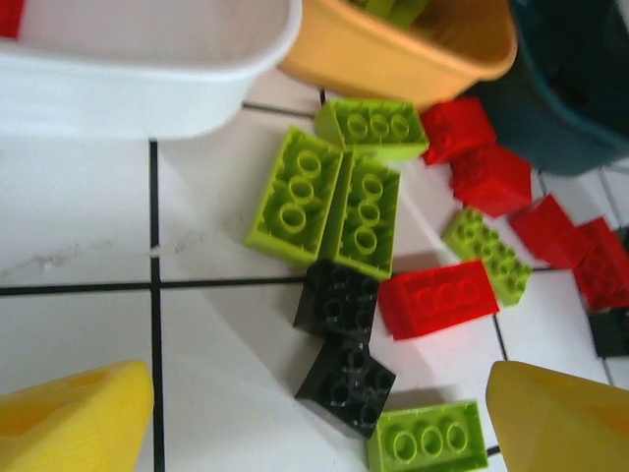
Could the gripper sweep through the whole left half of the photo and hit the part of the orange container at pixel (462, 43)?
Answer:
No
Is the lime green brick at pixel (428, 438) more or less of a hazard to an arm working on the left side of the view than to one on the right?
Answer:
Less
